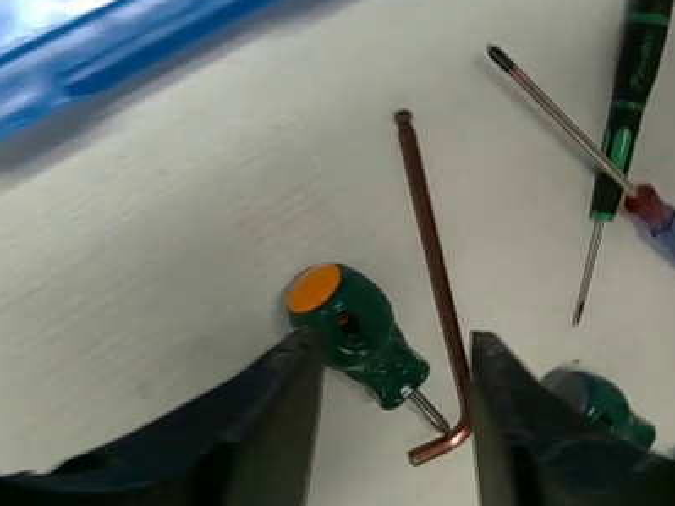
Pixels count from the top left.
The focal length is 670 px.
how far in front of the tool tip is the loose hex key at [433, 281], along the approach
1) 49.9 cm
2) 15.4 cm
3) 27.8 cm
4) 8.6 cm
4
Which way should the end effector shift to line up with the stubby green screwdriver at [354, 341], left or right?
1) left
2) right
1
Would a 10 cm advance of the TCP along its approach vector fall short of the stubby green screwdriver at [354, 341]?
1) Yes
2) No
2
